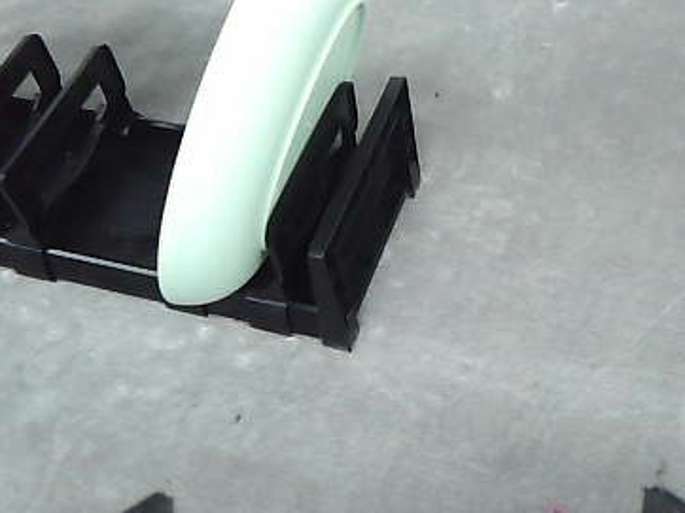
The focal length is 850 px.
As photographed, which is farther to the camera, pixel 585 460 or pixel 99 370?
pixel 99 370

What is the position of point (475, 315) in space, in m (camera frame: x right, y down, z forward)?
(0.069, 0.030, 0.436)

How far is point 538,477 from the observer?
14.86 inches

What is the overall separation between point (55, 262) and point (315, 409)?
0.559 feet

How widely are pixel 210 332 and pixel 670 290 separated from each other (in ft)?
0.785

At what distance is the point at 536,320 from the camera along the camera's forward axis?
16.85 inches

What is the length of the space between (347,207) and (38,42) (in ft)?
0.774

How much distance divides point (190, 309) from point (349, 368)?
95 mm

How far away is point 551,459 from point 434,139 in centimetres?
21.6

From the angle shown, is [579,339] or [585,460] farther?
[579,339]

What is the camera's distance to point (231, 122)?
1.023 ft

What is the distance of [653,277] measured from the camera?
1.419 feet

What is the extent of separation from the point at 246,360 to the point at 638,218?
0.223 metres

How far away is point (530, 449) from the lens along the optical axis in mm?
387

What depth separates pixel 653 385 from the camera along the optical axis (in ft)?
1.298

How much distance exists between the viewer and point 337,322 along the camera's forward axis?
42.1 centimetres

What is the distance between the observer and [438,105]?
21.04 inches

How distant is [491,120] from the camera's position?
519 millimetres

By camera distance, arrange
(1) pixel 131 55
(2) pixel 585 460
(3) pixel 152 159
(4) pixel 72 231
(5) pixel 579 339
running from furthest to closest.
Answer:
(1) pixel 131 55, (3) pixel 152 159, (4) pixel 72 231, (5) pixel 579 339, (2) pixel 585 460

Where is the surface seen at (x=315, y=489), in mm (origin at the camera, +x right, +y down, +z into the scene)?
(-13, 108, 392)

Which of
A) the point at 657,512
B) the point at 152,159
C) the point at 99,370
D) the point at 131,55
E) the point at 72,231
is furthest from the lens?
the point at 131,55

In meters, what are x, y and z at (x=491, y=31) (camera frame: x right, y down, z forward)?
(0.098, -0.148, 0.568)

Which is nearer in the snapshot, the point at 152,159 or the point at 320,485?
the point at 320,485
